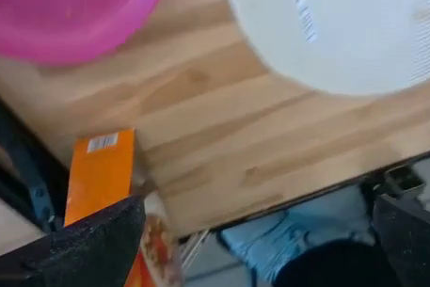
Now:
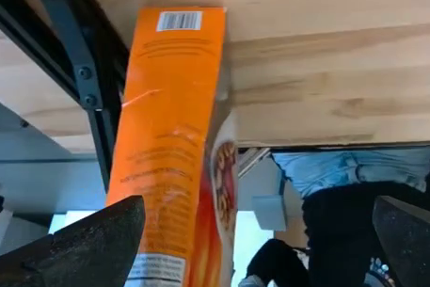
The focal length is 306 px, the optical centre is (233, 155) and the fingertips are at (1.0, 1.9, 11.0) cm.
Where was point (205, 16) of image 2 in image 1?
[120, 135]
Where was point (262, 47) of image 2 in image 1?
[167, 148]
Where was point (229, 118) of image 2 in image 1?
[150, 197]
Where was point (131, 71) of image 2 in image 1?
[71, 183]
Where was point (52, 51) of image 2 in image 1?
[9, 185]
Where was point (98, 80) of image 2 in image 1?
[49, 195]
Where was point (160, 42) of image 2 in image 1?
[90, 159]
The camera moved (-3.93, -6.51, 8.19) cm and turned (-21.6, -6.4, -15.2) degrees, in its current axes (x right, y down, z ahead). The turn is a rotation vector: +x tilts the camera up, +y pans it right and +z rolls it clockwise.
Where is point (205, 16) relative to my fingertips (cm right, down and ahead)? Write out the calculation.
In image 1: (120, 135)
Lens distortion: small
Corrected for the turn = (120, 135) rotated by (21.6, 6.4, 15.2) degrees = (172, -14)
Parallax in x = 172 - 205 = -33 px
Pixels from centre = 172 - 233 = -61 px
Depth = (focal length × move right - pixels from centre × move ahead) / parallax = (306 × (-3.93) - (-61) × 8.19) / (-33) = (-1202.58 - (-499.59)) / (-33) = -702.99 / (-33) = 21.3 cm
Right of the camera = (x - centre x) × depth / focal length = (205 - 233) × 21.3 / 306 = -1.9 cm
Down from the camera = (y - centre y) × depth / focal length = (16 - 155) × 21.3 / 306 = -9.7 cm
Offset = (right, down, depth) - fingertips = (-1.9, -9.7, 21.3) - (1.0, 1.9, 11.0) = (-2.9, -11.6, 10.3) cm
Would closing now pinch that exact spot? no
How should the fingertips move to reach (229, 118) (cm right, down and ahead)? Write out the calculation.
In image 1: (150, 197)
Lens distortion: small
Corrected for the turn = (150, 197) rotated by (21.6, 6.4, 15.2) degrees = (191, 62)
Parallax in y = 62 - 118 = -56 px
Pixels from centre = 62 - 155 = -93 px
Depth = (focal length × move down - pixels from centre × move ahead) / parallax = (306 × (-6.51) - (-93) × 8.19) / (-56) = (-1992.06 - (-761.67)) / (-56) = -1230.39 / (-56) = 22.0 cm
Right of the camera = (x - centre x) × depth / focal length = (229 - 233) × 22.0 / 306 = -0.3 cm
Down from the camera = (y - centre y) × depth / focal length = (118 - 155) × 22.0 / 306 = -2.7 cm
Offset = (right, down, depth) - fingertips = (-0.3, -2.7, 22.0) - (1.0, 1.9, 11.0) = (-1.3, -4.6, 11.0) cm
Would closing now pinch that exact spot? no
